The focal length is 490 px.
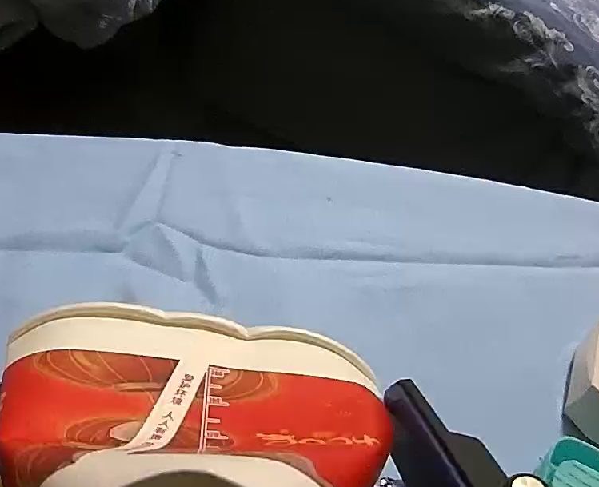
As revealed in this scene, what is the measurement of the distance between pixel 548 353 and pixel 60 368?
0.19 meters

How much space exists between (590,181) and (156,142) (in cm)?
49.6

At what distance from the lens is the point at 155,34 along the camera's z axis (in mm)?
676

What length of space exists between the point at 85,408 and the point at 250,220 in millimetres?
122

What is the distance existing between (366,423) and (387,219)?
0.446ft

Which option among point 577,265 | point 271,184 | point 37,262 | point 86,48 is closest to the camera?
point 37,262

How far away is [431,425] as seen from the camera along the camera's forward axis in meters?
0.10

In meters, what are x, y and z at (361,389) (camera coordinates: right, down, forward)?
(0.015, 0.033, 0.107)

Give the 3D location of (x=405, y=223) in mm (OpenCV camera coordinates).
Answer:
(50, -9, 225)

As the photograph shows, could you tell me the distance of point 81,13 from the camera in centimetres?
41.5

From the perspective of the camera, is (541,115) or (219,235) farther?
(541,115)

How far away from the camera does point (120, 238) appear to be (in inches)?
6.82

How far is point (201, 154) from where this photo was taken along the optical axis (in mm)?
219

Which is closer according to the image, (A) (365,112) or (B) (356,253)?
(B) (356,253)

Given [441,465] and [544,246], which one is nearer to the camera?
[441,465]

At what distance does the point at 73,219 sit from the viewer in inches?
6.84

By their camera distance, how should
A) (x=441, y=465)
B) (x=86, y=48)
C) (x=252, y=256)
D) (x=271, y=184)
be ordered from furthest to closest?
(x=86, y=48) → (x=271, y=184) → (x=252, y=256) → (x=441, y=465)

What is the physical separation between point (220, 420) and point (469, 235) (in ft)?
0.59

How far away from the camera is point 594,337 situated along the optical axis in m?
0.19

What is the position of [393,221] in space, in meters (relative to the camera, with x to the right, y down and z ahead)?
(0.043, -0.010, 0.223)

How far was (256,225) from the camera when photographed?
19.7cm

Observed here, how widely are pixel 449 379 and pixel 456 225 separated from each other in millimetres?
90

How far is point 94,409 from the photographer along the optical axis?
8.5 centimetres
